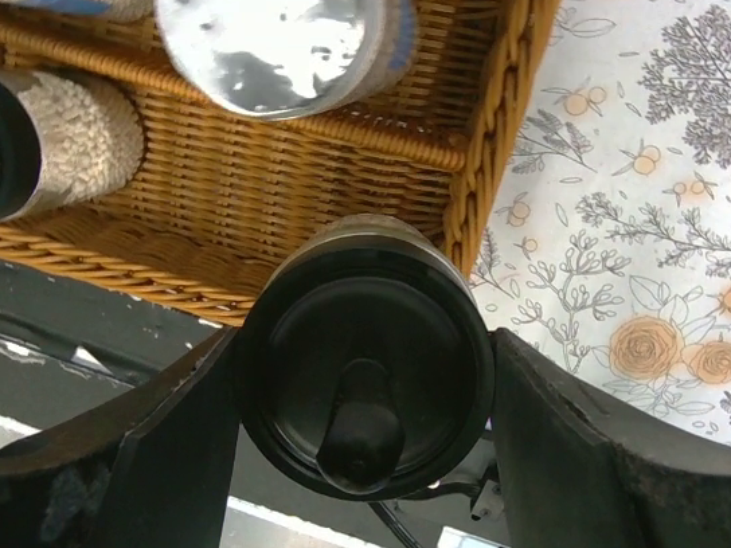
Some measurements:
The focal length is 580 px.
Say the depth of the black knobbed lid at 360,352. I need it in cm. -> About 13.0 cm.
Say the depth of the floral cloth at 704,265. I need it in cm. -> About 30.9 cm.
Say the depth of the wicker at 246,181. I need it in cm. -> About 32.0 cm.
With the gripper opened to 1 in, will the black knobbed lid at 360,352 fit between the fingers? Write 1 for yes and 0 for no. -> 0
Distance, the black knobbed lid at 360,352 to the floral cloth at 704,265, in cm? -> Somewhere around 25.6 cm.
